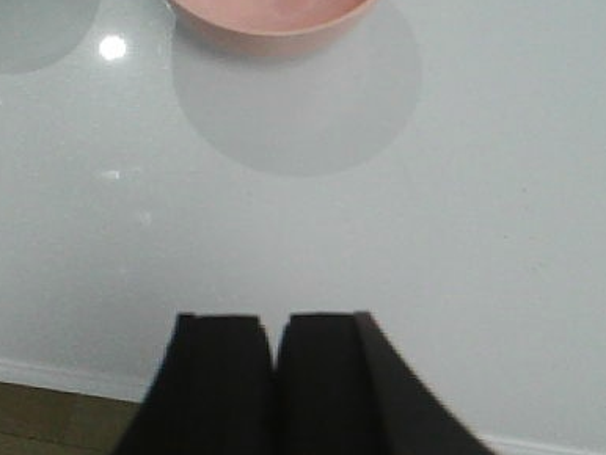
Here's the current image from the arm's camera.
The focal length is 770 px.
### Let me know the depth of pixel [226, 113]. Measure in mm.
407 mm

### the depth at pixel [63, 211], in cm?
38.0 cm

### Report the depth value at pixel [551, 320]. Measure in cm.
38.3 cm

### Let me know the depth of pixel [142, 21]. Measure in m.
0.421 m

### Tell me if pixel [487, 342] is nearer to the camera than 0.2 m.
nope

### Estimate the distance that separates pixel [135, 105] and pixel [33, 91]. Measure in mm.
55 mm

